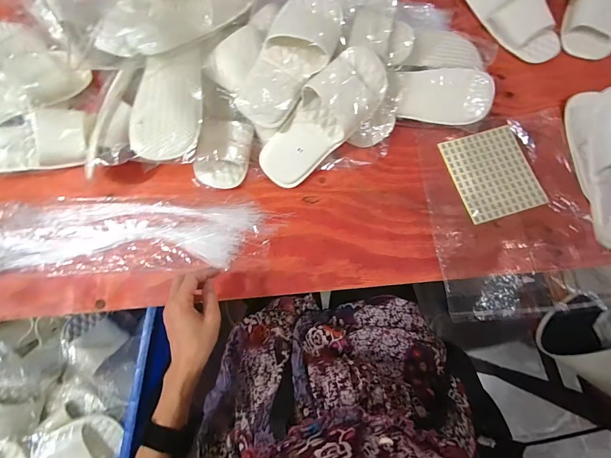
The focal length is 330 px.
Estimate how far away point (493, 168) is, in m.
0.64
